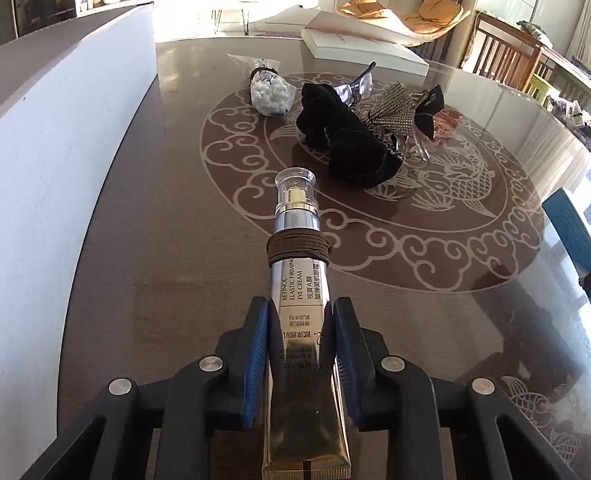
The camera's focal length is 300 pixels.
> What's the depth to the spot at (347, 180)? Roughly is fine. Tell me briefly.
22 centimeters from the camera.
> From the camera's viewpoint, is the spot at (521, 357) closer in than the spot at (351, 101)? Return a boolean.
true
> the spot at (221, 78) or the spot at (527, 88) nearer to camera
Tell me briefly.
The spot at (221, 78) is nearer the lens.
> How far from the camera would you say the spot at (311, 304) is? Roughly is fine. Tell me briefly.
11 centimeters, roughly.
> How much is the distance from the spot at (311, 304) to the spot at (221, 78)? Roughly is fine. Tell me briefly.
That's roughly 33 centimeters.
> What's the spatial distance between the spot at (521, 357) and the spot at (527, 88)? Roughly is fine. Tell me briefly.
It's about 251 centimeters.
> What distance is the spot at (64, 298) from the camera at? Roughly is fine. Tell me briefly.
13 centimeters or so.
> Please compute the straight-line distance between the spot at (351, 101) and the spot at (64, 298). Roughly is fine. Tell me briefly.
Best guess: 32 centimeters.
